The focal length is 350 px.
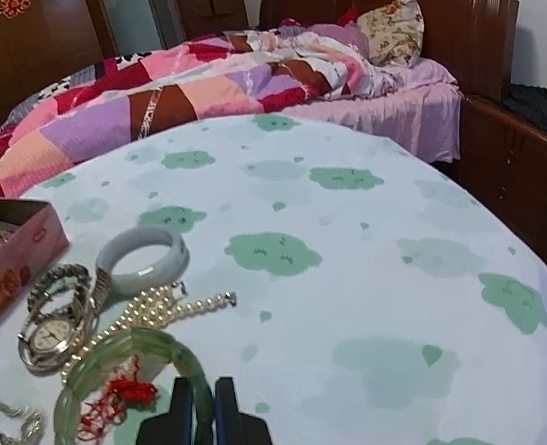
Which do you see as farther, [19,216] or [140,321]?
[19,216]

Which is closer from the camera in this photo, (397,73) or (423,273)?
(423,273)

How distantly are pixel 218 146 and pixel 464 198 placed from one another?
0.917 feet

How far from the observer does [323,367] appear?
17.0cm

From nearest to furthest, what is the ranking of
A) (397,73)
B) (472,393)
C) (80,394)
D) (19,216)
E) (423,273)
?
(80,394) < (472,393) < (423,273) < (19,216) < (397,73)

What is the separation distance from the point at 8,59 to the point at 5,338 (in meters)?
3.31

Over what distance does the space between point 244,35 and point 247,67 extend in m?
0.50

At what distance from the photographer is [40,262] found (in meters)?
0.26

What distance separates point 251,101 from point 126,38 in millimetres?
3251

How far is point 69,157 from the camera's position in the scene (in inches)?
30.92

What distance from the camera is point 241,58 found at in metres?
1.20

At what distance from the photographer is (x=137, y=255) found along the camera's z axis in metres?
0.27

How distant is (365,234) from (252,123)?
10.27 inches

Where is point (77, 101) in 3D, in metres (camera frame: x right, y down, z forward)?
(-0.610, -0.434, 0.985)

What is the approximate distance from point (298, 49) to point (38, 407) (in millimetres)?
1436

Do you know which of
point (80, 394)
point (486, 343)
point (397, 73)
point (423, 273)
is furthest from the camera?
point (397, 73)

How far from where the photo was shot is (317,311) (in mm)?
204

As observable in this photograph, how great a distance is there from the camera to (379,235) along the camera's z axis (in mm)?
255

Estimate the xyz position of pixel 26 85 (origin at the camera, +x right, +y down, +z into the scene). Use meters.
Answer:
(-2.087, -1.393, 2.438)

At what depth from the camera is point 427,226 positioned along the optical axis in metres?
0.26

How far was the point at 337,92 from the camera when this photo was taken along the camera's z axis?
1106 mm

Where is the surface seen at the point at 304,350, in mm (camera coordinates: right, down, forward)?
(18, 68, 180)

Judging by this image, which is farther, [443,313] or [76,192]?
[76,192]
